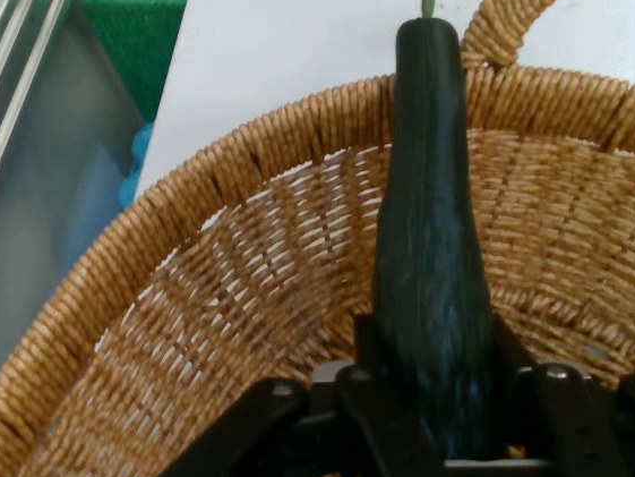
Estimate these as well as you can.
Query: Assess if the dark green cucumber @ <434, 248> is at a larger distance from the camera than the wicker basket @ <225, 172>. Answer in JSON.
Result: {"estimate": false}
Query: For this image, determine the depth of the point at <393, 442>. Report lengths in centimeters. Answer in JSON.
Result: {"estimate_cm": 11.0}
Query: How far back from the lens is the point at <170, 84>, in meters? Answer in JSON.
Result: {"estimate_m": 0.360}
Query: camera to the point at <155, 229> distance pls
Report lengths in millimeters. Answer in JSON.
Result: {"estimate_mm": 211}
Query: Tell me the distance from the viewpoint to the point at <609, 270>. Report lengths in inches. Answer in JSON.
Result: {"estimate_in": 9.7}
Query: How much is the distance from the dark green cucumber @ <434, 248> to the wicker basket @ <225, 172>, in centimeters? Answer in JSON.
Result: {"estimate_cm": 8.0}
